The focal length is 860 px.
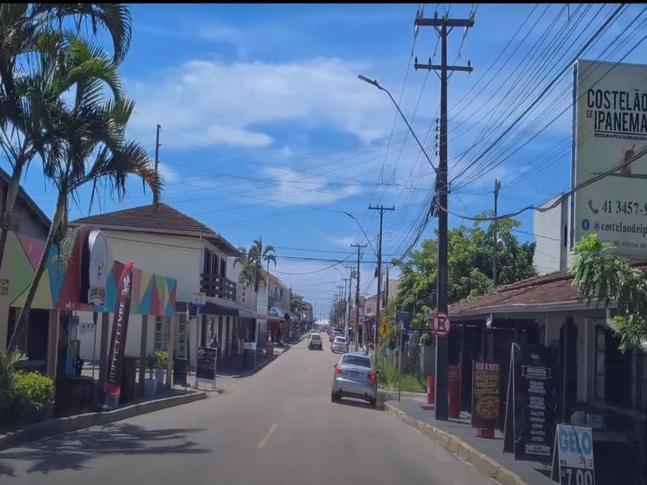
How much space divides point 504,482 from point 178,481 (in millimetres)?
5254

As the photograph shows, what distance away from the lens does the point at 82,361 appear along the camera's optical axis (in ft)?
87.4

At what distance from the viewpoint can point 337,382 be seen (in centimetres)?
2967

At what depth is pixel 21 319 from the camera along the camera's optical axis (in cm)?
1671

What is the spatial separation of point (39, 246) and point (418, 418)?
1107 centimetres

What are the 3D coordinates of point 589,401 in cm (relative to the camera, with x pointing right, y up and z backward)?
(535, -320, -1728)

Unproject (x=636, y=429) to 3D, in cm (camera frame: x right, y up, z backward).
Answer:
(522, -312, -1432)

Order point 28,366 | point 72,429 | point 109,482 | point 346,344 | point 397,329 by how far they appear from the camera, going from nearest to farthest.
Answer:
point 109,482, point 72,429, point 28,366, point 397,329, point 346,344

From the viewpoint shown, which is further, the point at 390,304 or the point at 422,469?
the point at 390,304

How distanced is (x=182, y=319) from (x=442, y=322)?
24.8 metres

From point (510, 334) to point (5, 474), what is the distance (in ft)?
53.1

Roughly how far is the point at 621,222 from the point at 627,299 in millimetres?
2925

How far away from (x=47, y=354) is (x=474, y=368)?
10.1m

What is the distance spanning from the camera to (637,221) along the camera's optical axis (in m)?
12.0

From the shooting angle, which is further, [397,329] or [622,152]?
[397,329]

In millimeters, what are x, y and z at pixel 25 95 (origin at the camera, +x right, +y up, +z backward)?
(-5272, 2605, -15233)

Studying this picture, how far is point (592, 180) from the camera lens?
1199cm

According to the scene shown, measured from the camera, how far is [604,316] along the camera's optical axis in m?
12.9

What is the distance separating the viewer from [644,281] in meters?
9.46

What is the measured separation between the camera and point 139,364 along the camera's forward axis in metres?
26.5

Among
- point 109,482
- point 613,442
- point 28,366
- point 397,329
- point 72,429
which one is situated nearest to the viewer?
point 109,482

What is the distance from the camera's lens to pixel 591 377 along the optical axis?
17329 mm

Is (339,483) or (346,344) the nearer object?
(339,483)
